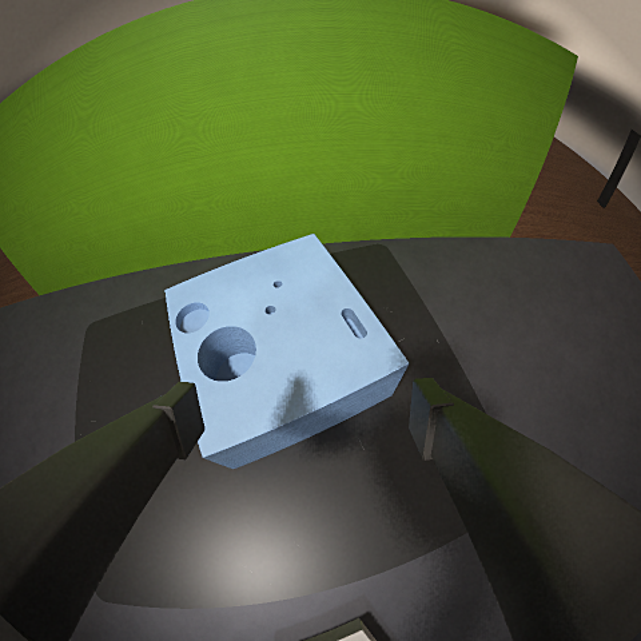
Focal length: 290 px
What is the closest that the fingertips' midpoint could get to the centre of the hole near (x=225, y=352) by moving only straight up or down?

101 mm

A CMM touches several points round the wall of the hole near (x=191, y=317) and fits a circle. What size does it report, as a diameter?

33 mm

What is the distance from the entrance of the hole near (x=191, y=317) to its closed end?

11 mm

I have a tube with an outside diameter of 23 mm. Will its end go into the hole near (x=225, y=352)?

yes

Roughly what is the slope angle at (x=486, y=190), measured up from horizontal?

90 degrees

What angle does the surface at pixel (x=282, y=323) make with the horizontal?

0 degrees

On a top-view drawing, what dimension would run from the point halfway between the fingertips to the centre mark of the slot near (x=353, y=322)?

104 mm

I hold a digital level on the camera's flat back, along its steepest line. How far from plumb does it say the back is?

55 degrees

